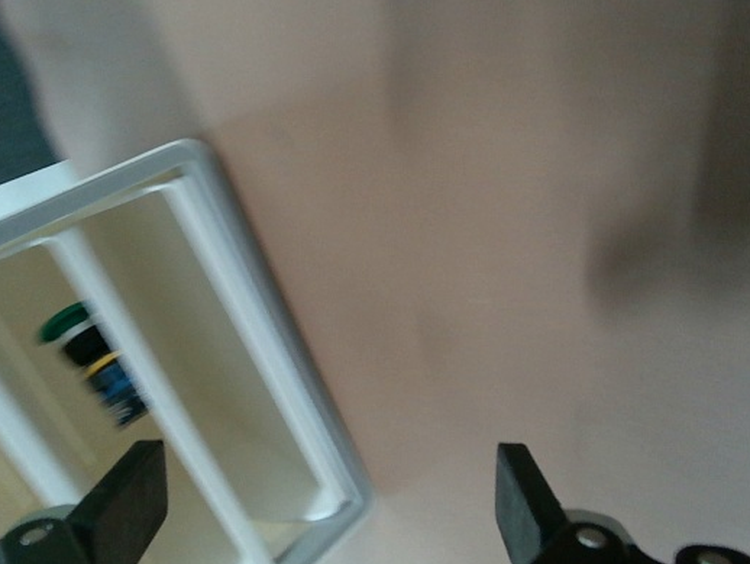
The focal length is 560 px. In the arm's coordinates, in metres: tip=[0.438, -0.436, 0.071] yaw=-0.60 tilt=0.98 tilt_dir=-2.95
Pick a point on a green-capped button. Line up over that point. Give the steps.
Green-capped button: pixel (76, 326)
Where the gripper would land: (497, 325)
Error right in the picture ≈ -0.219 m
Error up in the picture ≈ -0.091 m
Picture right, in the arm's axes = (cos(yaw), sin(yaw)) = (cos(-0.60), sin(-0.60)) = (0.825, -0.565)
Picture up, in the arm's axes = (-sin(yaw), cos(yaw)) = (0.565, 0.825)
Move = error right · picture right + error up · picture up = -0.219 · (0.825, -0.565) + (-0.091) · (0.565, 0.825) = (-0.232, 0.049) m
New position = tip + move = (0.438, -0.436) + (-0.232, 0.049) = (0.206, -0.387) m
Distance to move = √((-0.232)² + 0.049²) = 0.237 m
Lined up before the move (within 0.02 m)? 0.237 ≥ 0.02, so no
